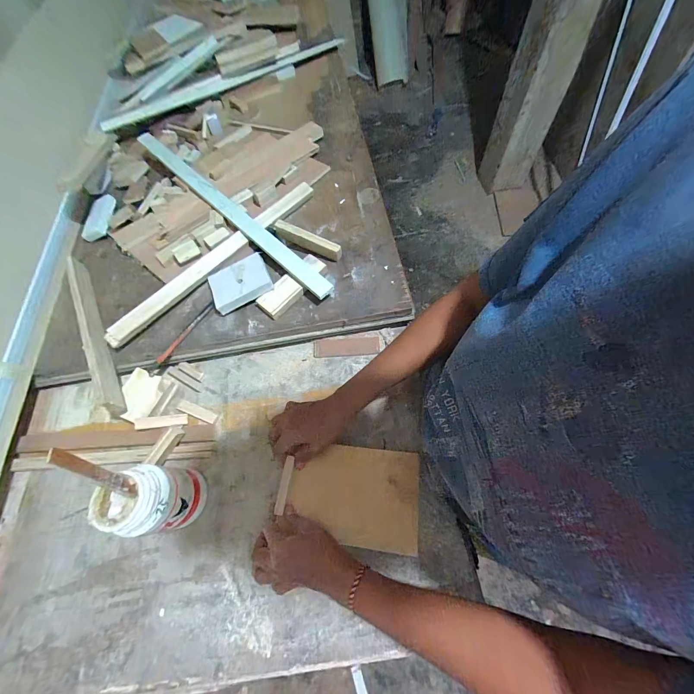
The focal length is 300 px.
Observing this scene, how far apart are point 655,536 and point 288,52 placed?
1338 mm

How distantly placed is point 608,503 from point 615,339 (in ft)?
0.319

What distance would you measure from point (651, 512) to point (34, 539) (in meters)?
0.723

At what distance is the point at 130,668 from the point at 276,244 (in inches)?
24.98

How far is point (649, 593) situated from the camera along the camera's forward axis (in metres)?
0.159

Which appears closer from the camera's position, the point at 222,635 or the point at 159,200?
the point at 222,635

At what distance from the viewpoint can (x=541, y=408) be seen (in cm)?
22.0

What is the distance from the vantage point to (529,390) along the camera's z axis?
0.228 meters

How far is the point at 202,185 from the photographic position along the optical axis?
0.643 meters

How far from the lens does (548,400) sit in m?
0.216

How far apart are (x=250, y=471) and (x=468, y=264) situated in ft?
5.309

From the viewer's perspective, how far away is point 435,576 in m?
0.397

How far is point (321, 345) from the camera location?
537 mm

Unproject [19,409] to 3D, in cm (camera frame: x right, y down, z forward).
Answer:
(-56.2, 10.7, 52.3)

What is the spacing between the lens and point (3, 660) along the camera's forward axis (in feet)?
1.297

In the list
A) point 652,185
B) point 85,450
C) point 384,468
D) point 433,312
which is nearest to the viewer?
point 652,185

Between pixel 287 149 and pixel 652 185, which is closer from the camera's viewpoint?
pixel 652 185

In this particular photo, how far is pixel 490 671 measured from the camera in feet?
0.804

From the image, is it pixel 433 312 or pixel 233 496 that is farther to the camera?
pixel 233 496

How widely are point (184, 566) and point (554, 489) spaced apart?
47.6 centimetres

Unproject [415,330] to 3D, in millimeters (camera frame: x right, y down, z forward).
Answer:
(88, -21, 390)

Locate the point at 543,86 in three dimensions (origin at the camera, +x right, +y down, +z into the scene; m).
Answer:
(0.914, -1.209, 1.417)

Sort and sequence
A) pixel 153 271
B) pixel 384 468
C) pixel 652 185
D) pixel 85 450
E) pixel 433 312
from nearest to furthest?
pixel 652 185 → pixel 433 312 → pixel 384 468 → pixel 85 450 → pixel 153 271
